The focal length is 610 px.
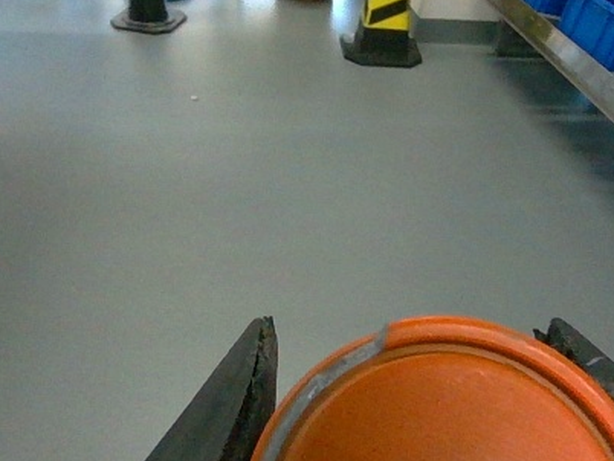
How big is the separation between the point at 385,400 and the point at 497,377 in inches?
0.55

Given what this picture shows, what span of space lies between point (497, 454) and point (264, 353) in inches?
1.51

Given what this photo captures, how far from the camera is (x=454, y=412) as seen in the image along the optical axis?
6.7 cm

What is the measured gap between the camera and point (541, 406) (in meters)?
0.064

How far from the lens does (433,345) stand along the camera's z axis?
0.227ft

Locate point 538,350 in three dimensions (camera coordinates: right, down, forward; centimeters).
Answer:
(2.7, 1.4, 7.3)

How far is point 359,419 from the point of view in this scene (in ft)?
0.220

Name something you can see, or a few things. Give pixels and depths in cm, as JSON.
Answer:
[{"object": "orange cap", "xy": [458, 446], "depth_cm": 6.5}]

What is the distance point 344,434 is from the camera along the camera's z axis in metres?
0.067

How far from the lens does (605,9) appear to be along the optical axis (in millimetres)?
1853

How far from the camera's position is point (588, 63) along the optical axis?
1.884 metres

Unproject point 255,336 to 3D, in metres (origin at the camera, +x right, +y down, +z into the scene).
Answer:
(-0.009, 0.019, 0.111)

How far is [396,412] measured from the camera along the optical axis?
0.067m
